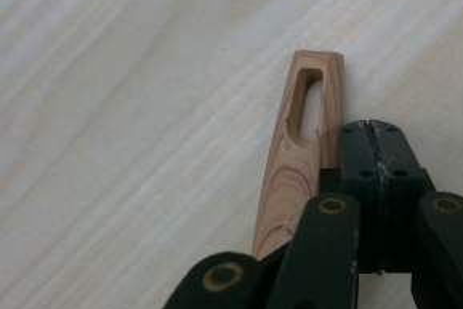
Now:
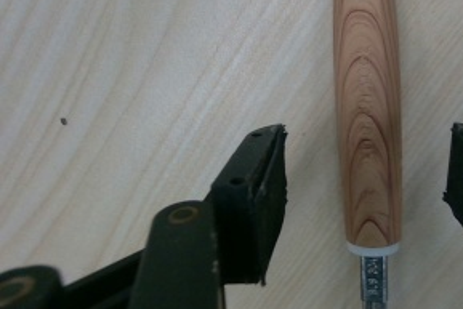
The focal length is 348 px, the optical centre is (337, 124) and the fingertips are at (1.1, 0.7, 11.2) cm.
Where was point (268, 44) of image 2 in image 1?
[184, 175]
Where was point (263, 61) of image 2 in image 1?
[175, 195]
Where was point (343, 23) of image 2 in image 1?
[271, 179]
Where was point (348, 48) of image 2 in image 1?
[270, 212]
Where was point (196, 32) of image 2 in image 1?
[105, 148]
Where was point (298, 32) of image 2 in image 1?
[222, 169]
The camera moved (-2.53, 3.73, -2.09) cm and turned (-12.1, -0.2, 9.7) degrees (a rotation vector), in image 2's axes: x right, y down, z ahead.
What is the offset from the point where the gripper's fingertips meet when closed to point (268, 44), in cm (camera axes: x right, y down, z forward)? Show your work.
Match in image 1: (184, 175)
Lens distortion: small
Corrected for the turn = (184, 175) rotated by (12.1, 0.2, -9.7) degrees = (192, 126)
Shift in y = 126 - 44 = 82 px
Pixels from centre = 126 - 124 = 2 px
Depth = (focal length · move down - pixels from centre · move ahead) / shift = (348 · 3.73 - 2 · (-2.09)) / 82 = (1298.04 - (-4.18)) / 82 = 1302.22 / 82 = 15.9 cm
Right of the camera = (x - centre x) · depth / focal length = (268 - 337) · 15.9 / 348 = -3.2 cm
Down from the camera = (y - centre y) · depth / focal length = (44 - 124) · 15.9 / 348 = -3.7 cm
From the fingertips = (right, down, depth) - fingertips = (-3.2, -3.7, 15.9) - (1.1, 0.7, 11.2) = (-4.3, -4.4, 4.7) cm
Between the fingers? no
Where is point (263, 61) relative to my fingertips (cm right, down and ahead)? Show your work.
Match in image 1: (175, 195)
Lens distortion: small
Corrected for the turn = (175, 195) rotated by (12.1, 0.2, -9.7) degrees = (189, 146)
Shift in y = 146 - 61 = 85 px
Pixels from centre = 146 - 124 = 22 px
Depth = (focal length · move down - pixels from centre · move ahead) / shift = (348 · 3.73 - 22 · (-2.09)) / 85 = (1298.04 - (-45.98)) / 85 = 1344.02 / 85 = 15.8 cm
Right of the camera = (x - centre x) · depth / focal length = (263 - 337) · 15.8 / 348 = -3.4 cm
Down from the camera = (y - centre y) · depth / focal length = (61 - 124) · 15.8 / 348 = -2.9 cm
From the fingertips = (right, down, depth) - fingertips = (-3.4, -2.9, 15.8) - (1.1, 0.7, 11.2) = (-4.5, -3.6, 4.6) cm
Between the fingers? no
